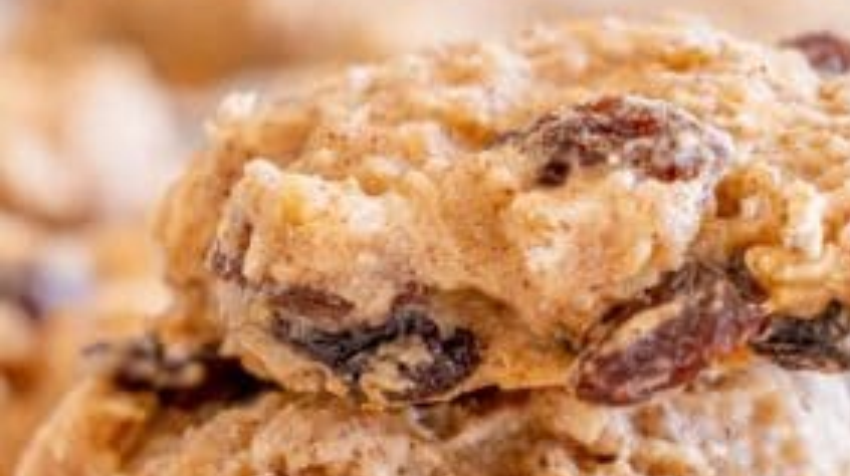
### What's the camera's distance to the raisin located at (622, 143)?
[A] 7.1 inches [B] 4.6 inches [C] 10.9 inches
[C]

### How far into the scene is the point at (764, 76), counting from the camera?
[A] 49.5 inches [B] 11.6 inches [C] 24.0 inches
[B]

### Depth reading at the point at (131, 372)?
[A] 2.9 inches [B] 12.3 inches [C] 25.4 inches [D] 6.0 inches
[B]

### Depth of the point at (299, 119) from the viewer?
[A] 18.3 inches [B] 11.7 inches
[B]

### Can you tell how far the point at (369, 146) is from the camera?
[A] 11.4 inches [B] 25.2 inches [C] 16.9 inches
[A]

### What is the Euclidean distance between the raisin located at (622, 143) and the point at (764, 76)?
[A] 1.3 inches [B] 0.9 inches
[B]

